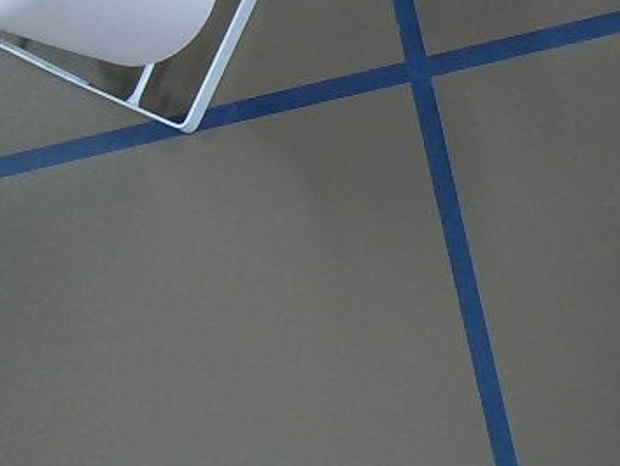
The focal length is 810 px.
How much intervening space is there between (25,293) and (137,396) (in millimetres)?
74

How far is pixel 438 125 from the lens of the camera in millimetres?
378

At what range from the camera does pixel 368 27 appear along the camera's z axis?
0.386 m

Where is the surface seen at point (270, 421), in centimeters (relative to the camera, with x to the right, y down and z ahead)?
(-1.8, 8.9, 38.7)

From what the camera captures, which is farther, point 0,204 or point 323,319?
point 0,204

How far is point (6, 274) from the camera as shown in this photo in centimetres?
41.3

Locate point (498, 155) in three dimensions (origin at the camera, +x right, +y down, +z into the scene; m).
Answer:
(0.087, -0.036, 0.373)

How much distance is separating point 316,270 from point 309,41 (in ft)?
0.358

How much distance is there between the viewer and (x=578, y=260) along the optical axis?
0.364 metres

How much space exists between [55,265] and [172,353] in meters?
0.071

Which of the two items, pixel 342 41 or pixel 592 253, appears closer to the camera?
pixel 592 253

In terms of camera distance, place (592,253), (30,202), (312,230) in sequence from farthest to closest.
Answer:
1. (30,202)
2. (312,230)
3. (592,253)

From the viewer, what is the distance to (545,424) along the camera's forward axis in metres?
0.364

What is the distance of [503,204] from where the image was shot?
37.2 cm

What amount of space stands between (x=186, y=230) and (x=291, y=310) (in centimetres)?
6.4

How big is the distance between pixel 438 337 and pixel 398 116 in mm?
105

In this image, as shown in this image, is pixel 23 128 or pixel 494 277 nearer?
pixel 494 277

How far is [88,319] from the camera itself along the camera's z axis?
405 millimetres

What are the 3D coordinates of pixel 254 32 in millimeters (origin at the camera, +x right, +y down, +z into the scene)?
(-26, -96, 396)

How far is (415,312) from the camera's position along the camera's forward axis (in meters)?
0.377

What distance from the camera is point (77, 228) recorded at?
40.7 cm

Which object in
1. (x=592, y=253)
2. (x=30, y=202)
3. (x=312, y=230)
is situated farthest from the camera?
(x=30, y=202)

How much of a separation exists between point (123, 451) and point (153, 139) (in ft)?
0.491
